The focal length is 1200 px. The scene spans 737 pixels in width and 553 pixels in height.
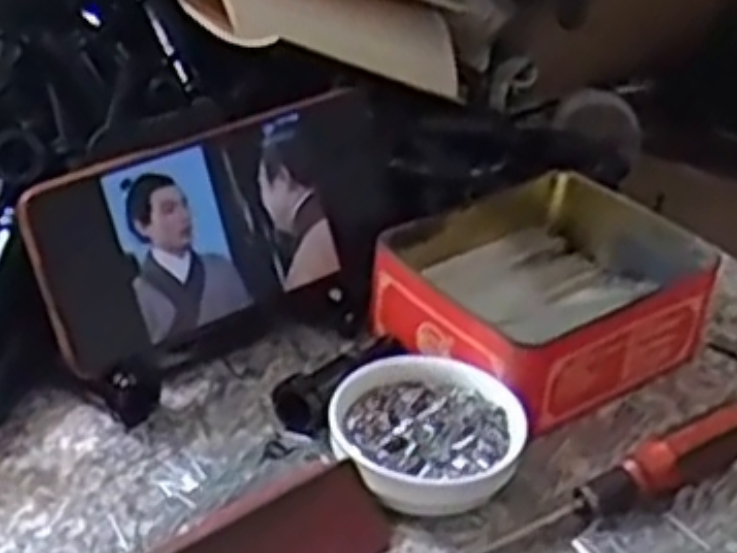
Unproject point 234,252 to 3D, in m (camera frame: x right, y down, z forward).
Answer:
(-0.057, -0.010, 0.503)

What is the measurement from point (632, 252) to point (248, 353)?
0.19m

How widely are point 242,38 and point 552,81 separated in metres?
0.29

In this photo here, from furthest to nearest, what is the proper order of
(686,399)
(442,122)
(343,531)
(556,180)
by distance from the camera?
(442,122) → (556,180) → (686,399) → (343,531)

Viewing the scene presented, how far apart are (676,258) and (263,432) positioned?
0.21 m

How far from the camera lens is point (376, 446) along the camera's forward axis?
1.495ft

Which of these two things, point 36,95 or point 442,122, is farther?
point 442,122

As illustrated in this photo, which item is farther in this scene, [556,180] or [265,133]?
[556,180]

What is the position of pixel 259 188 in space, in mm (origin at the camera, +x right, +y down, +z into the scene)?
(-47, -37, 510)

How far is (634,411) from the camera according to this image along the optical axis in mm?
515

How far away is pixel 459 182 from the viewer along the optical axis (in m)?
0.58

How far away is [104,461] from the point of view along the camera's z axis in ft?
1.52

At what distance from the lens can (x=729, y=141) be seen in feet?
2.53

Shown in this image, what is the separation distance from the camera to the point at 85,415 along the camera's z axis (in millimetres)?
482

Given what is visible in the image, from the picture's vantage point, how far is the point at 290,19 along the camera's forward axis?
61.6cm

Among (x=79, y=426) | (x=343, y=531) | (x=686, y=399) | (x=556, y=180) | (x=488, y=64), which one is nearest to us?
(x=343, y=531)

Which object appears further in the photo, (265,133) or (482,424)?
(265,133)

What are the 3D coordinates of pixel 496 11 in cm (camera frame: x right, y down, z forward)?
(8.2, -17.1, 79.4)

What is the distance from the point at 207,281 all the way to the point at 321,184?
0.07 meters

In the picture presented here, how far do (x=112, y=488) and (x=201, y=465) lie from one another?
36mm

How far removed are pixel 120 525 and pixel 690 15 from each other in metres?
0.57

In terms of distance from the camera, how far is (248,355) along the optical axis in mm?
526

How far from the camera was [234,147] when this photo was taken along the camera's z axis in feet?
1.65
